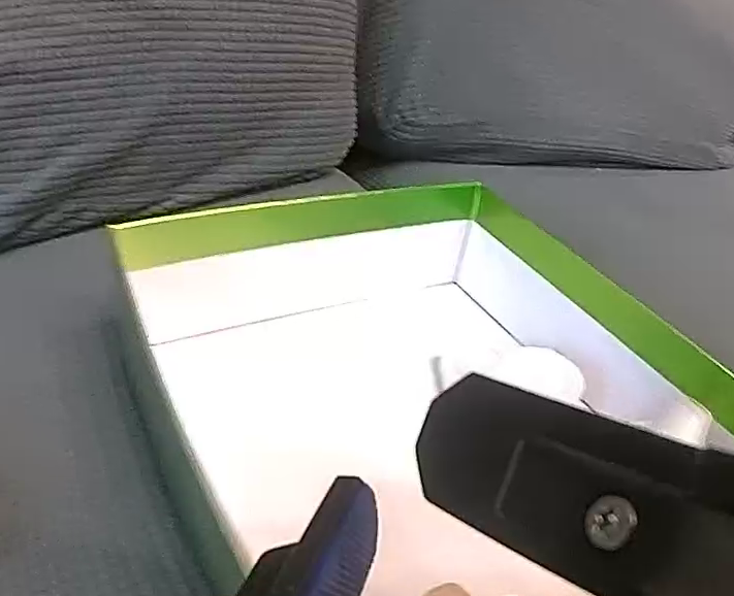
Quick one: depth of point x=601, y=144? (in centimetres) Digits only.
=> 63.3
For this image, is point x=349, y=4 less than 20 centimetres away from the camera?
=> no
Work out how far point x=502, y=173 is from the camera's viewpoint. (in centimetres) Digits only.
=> 57.6
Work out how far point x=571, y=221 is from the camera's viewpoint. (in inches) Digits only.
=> 20.0
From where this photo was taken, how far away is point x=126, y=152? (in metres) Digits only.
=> 0.377
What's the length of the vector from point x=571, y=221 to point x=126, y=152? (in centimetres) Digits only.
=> 35.4
